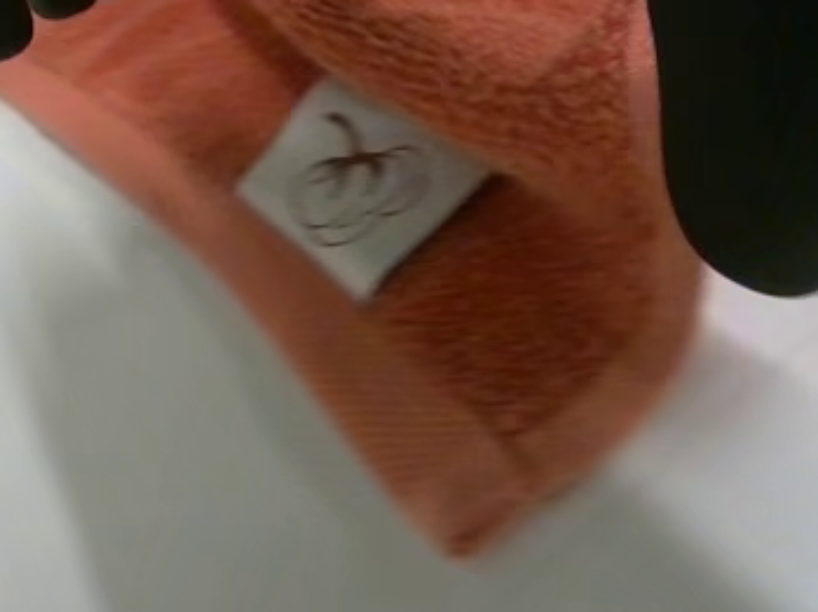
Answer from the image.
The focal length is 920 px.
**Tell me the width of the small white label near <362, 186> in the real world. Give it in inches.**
1.3 inches

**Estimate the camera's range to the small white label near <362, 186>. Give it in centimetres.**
18.2 centimetres

